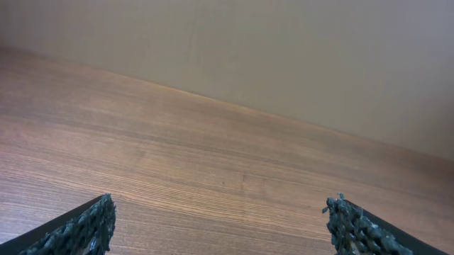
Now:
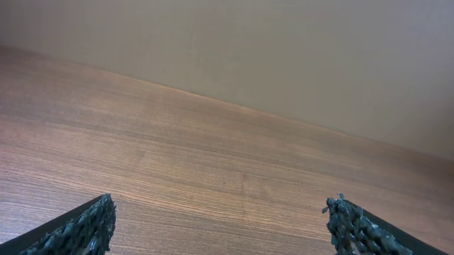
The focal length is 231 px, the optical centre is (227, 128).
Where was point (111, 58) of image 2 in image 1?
[110, 58]
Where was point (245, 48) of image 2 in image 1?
[245, 48]
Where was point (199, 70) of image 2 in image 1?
[199, 70]
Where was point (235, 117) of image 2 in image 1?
[234, 118]
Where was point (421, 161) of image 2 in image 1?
[421, 161]
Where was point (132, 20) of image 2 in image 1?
[132, 21]
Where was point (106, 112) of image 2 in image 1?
[106, 113]
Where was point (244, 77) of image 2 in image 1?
[244, 77]
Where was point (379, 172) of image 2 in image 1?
[379, 172]
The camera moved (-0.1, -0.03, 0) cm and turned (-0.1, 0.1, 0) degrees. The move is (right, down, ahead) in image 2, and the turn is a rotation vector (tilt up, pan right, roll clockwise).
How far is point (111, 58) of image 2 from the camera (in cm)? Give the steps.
Same point in image 1: (110, 58)
Lens distortion: small
Without the rotation = (110, 58) rotated by (0.1, -0.1, 0) degrees = (109, 57)
Disparity in x = 109 - 111 = -2 px, too small to triangulate
Depth by eye ~ 57.6 cm
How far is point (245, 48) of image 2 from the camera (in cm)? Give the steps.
Same point in image 1: (245, 48)
Lens distortion: small
Without the rotation = (245, 48) rotated by (0.1, -0.1, 0) degrees = (245, 48)
Disparity in x = 245 - 245 = 0 px, too small to triangulate
Depth by eye ~ 56.6 cm
